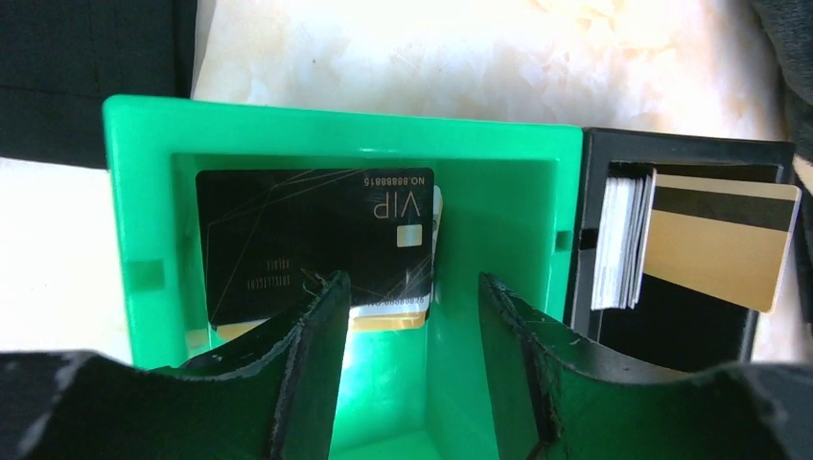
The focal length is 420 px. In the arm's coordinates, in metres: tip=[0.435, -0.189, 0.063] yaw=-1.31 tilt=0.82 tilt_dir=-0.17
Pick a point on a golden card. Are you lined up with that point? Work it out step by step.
Golden card: pixel (388, 321)
Spot straight below the gripper: (396, 273)
Offset right in the image ≈ -0.002 m
Offset up in the image ≈ -0.021 m
Image right, in the arm's axes = (cos(yaw), sin(yaw)) = (cos(-1.31), sin(-1.31)) = (0.258, -0.966)
Image up, in the arm's axes = (-sin(yaw), cos(yaw)) = (0.966, 0.258)
Move = offset right × image right + offset up × image up = -0.002 × (0.258, -0.966) + (-0.021) × (0.966, 0.258) = (-0.021, -0.003) m
New position = tip + move = (0.435, -0.189) + (-0.021, -0.003) = (0.414, -0.192) m
Length of the move = √((-0.021)² + (-0.003)²) = 0.021 m
Lined up (within 0.02 m)? 0.021 ≥ 0.02, so no
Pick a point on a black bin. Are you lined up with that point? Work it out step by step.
Black bin: pixel (690, 154)
Spot straight below the gripper: (396, 273)
Offset right in the image ≈ 0.093 m
Offset up in the image ≈ 0.046 m
Image right, in the arm's axes = (cos(yaw), sin(yaw)) = (cos(-1.31), sin(-1.31)) = (0.258, -0.966)
Image up, in the arm's axes = (-sin(yaw), cos(yaw)) = (0.966, 0.258)
Move = offset right × image right + offset up × image up = 0.093 × (0.258, -0.966) + 0.046 × (0.966, 0.258) = (0.068, -0.078) m
New position = tip + move = (0.435, -0.189) + (0.068, -0.078) = (0.503, -0.267) m
Length of the move = √(0.068² + (-0.078)²) = 0.103 m
Lined up (within 0.02 m)? 0.103 ≥ 0.02, so no
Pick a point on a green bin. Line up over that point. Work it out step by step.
Green bin: pixel (499, 154)
Spot straight below the gripper: (396, 273)
Offset right in the image ≈ 0.010 m
Offset up in the image ≈ 0.044 m
Image right, in the arm's axes = (cos(yaw), sin(yaw)) = (cos(-1.31), sin(-1.31)) = (0.258, -0.966)
Image up, in the arm's axes = (-sin(yaw), cos(yaw)) = (0.966, 0.258)
Move = offset right × image right + offset up × image up = 0.010 × (0.258, -0.966) + 0.044 × (0.966, 0.258) = (0.045, 0.002) m
New position = tip + move = (0.435, -0.189) + (0.045, 0.002) = (0.480, -0.187) m
Length of the move = √(0.045² + 0.002²) = 0.045 m
Lined up before moving (within 0.02 m)? 0.045 ≥ 0.02, so no
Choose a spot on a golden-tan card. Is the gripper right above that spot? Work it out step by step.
Golden-tan card: pixel (719, 244)
Spot straight below the gripper: (396, 273)
Offset right in the image ≈ 0.145 m
Offset up in the image ≈ 0.007 m
Image right, in the arm's axes = (cos(yaw), sin(yaw)) = (cos(-1.31), sin(-1.31)) = (0.258, -0.966)
Image up, in the arm's axes = (-sin(yaw), cos(yaw)) = (0.966, 0.258)
Move = offset right × image right + offset up × image up = 0.145 × (0.258, -0.966) + 0.007 × (0.966, 0.258) = (0.044, -0.138) m
New position = tip + move = (0.435, -0.189) + (0.044, -0.138) = (0.479, -0.327) m
Length of the move = √(0.044² + (-0.138)²) = 0.145 m
Lined up (within 0.02 m)? 0.145 ≥ 0.02, so no
